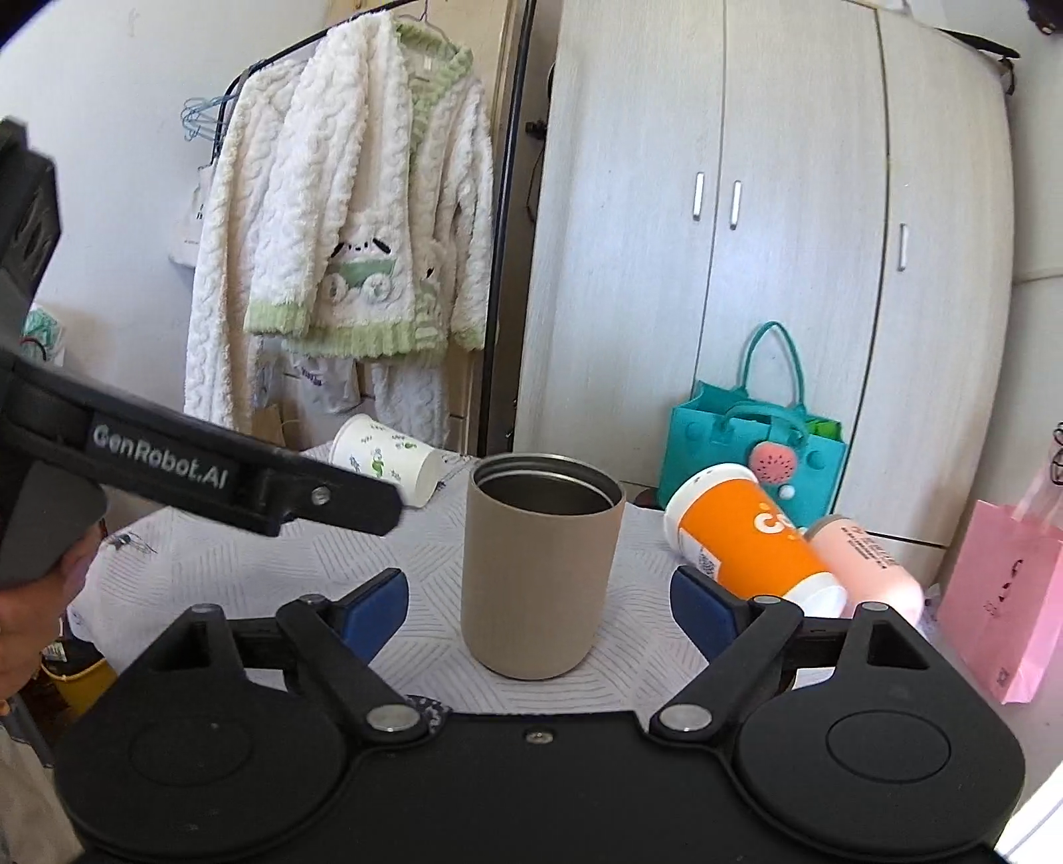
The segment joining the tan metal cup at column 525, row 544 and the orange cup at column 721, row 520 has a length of 7 inches.
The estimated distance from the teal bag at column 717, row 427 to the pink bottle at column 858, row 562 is 18 inches.
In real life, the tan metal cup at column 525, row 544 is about 5 inches long.
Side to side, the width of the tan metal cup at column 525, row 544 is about 3 inches.
